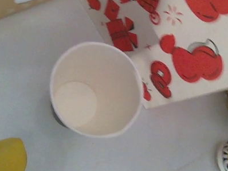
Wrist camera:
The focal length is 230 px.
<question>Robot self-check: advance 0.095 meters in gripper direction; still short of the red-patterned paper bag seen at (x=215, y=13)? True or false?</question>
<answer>True</answer>
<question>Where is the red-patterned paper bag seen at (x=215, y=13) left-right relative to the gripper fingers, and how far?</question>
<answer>To be in line with the red-patterned paper bag seen at (x=215, y=13), the fingertips should slide 0.075 meters to the right.</answer>
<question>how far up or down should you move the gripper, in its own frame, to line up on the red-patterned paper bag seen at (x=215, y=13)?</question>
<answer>Relative to where the jaws point in the wrist view, the red-patterned paper bag seen at (x=215, y=13) is 0.029 meters up.</answer>
